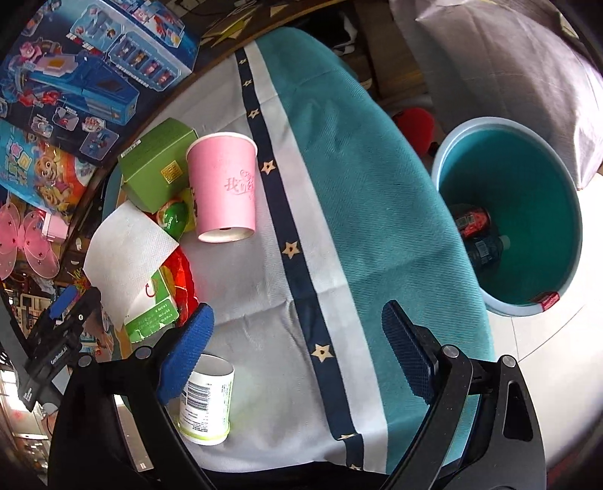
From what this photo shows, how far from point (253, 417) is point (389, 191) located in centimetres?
23.9

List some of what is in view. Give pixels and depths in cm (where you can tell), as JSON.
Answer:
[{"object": "white cup", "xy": [205, 403], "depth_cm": 15.3}, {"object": "green box", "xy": [155, 166], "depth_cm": 20.8}, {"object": "pink cup", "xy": [222, 192], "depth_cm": 17.5}, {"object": "teal bin", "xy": [528, 211]}]

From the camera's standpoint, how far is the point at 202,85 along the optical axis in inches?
13.45

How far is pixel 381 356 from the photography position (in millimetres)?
149

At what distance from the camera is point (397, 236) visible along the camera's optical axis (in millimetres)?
162

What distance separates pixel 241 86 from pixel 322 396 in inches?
15.59

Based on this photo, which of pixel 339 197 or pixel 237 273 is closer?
pixel 339 197

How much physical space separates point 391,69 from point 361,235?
1.776 ft

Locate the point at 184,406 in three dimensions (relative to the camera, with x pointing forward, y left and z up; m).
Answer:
(0.152, 0.103, -0.149)

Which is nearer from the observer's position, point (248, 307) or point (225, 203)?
point (225, 203)

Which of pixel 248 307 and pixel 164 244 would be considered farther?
pixel 164 244

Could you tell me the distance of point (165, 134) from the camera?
0.221 m

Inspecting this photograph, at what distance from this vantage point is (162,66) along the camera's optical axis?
302 mm

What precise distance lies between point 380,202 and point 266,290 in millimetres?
121

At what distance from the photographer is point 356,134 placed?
192 mm

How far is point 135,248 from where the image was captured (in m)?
0.224

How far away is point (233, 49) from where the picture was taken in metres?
0.316

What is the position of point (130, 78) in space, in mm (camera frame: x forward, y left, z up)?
(288, 343, 335)
